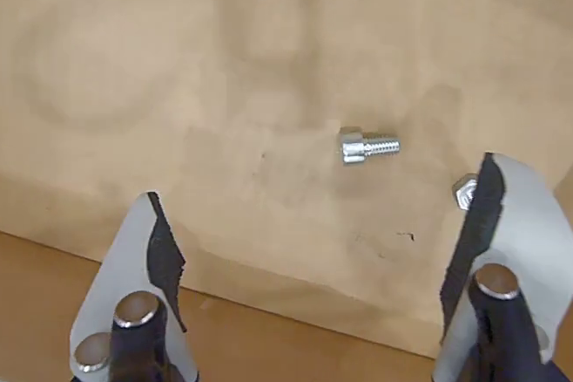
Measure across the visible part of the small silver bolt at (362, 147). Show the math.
Physical size ≈ 2.2 cm
Endpoints: (340, 147), (400, 147)
Size in pixels = 400 - 340 = 60 px
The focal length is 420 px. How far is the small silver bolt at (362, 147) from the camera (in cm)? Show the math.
Distance from the camera = focal length * physical size / size in pixels = 420 * 2.2 / 60 = 15.4 cm
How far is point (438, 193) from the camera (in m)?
0.17
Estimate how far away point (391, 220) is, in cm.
17.4
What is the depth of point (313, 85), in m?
0.15
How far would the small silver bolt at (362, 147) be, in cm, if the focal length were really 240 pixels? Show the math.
Distance from the camera = focal length * physical size / size in pixels = 240 * 2.2 / 60 = 8.8 cm
